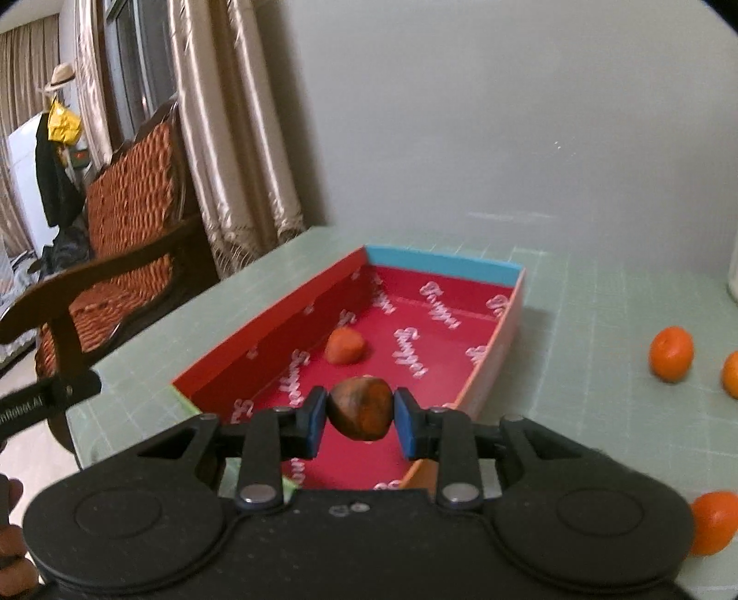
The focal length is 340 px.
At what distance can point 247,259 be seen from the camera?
0.656 metres

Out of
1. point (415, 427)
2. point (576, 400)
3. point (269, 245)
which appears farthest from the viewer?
point (269, 245)

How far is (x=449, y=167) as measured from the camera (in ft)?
1.582

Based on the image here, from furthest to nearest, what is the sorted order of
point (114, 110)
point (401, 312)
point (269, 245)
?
point (114, 110), point (269, 245), point (401, 312)

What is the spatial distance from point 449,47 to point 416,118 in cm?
13.3

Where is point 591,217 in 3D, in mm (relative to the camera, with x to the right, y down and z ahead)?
(318, -133, 381)

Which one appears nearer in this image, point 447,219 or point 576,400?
point 576,400

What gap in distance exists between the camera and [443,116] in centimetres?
44.1

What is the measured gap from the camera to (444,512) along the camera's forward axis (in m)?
0.052

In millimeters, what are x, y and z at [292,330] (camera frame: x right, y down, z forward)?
(-57, 14, 283)

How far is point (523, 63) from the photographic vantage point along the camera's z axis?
0.327 m

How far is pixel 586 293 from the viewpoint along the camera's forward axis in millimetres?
303

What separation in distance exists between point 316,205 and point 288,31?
0.385 m

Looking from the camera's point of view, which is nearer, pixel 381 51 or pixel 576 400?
pixel 576 400

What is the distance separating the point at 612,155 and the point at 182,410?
0.562 meters

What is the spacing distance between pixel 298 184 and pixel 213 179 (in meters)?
0.185

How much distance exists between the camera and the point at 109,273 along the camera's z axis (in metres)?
0.548

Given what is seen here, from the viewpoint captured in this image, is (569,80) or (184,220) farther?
(184,220)

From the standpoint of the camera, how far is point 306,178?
0.670 metres

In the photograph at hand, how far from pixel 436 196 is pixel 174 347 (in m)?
0.440

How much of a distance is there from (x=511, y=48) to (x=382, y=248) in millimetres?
343

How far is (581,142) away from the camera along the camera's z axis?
340mm

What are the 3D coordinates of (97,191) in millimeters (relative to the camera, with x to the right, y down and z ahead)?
(-1356, -632, 1299)
